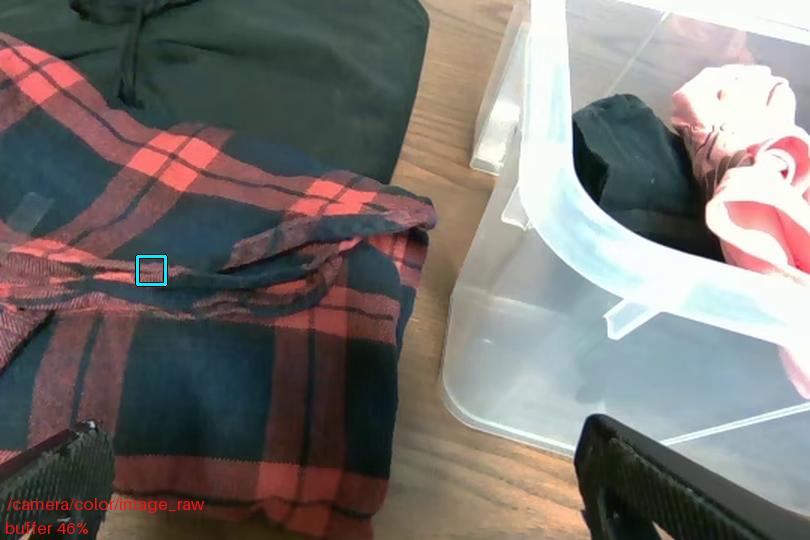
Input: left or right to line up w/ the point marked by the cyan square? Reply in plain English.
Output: I'd say left.
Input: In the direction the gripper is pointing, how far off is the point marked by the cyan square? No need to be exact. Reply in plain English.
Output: Looks like 4 inches.
